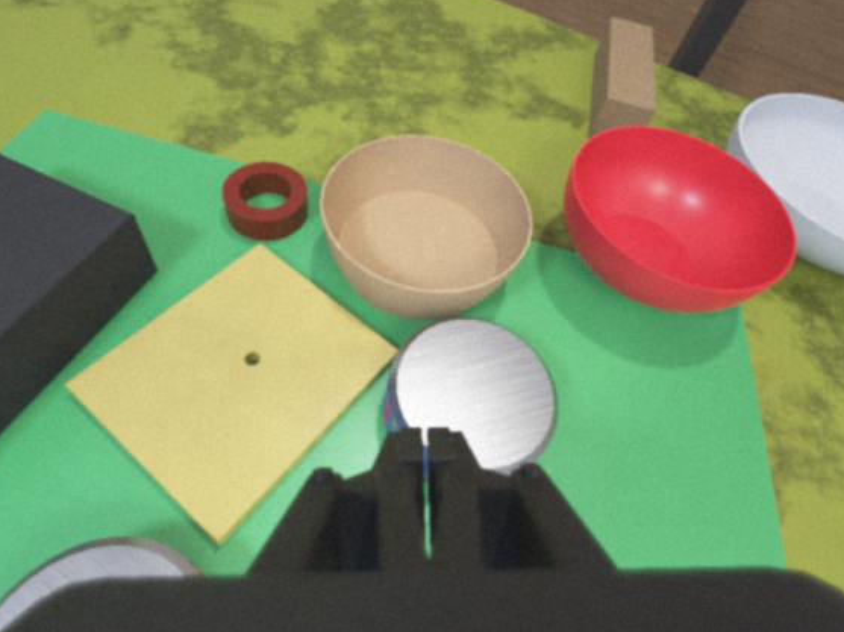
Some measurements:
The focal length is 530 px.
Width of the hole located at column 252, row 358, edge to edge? 0.8 centimetres
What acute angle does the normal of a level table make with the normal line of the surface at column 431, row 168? 76 deg
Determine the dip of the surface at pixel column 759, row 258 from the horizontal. 70 deg
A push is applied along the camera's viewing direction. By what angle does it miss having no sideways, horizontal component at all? 33 deg
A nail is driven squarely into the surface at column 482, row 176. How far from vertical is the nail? 80 deg
